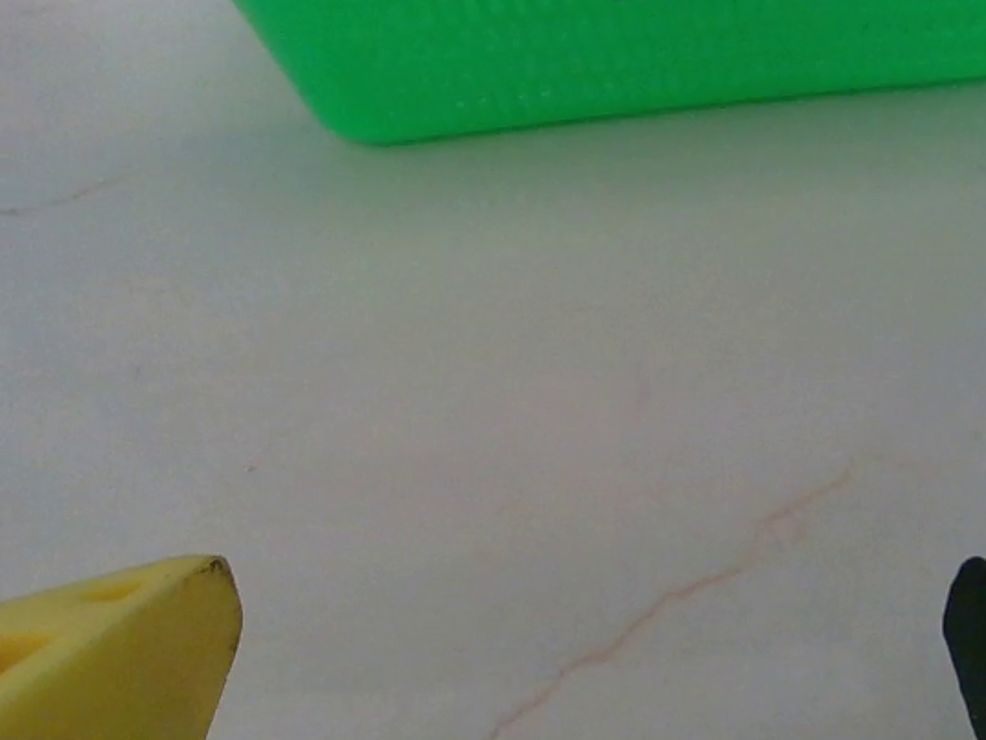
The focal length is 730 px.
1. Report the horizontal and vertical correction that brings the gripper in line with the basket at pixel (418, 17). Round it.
left 5 cm, up 6 cm
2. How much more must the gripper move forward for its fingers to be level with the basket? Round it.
16 cm
